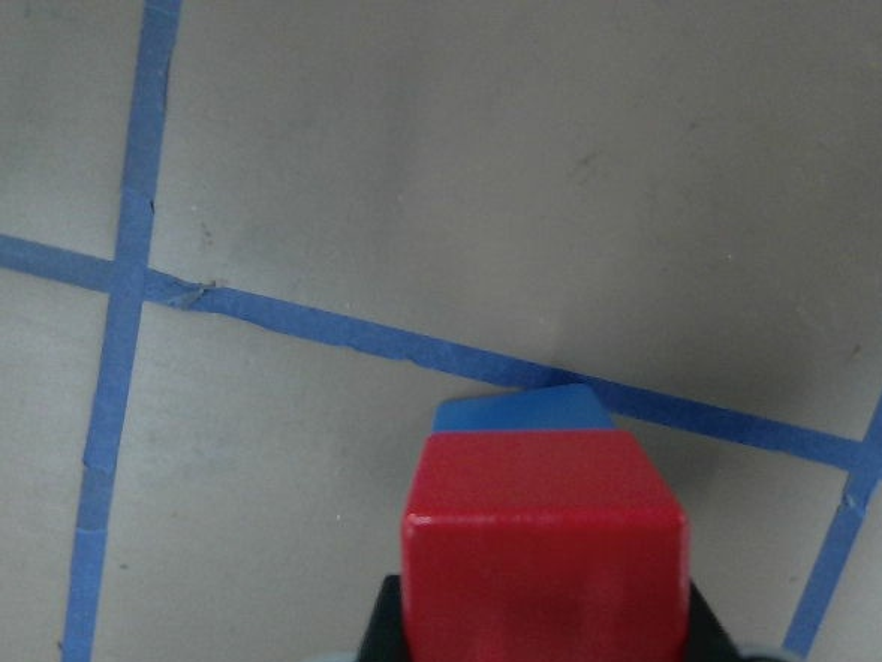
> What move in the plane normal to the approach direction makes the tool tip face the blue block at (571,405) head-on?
0.013 m to the right, 0.041 m up
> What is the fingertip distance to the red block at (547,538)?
0.047 m
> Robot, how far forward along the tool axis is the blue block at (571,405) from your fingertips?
0.040 m
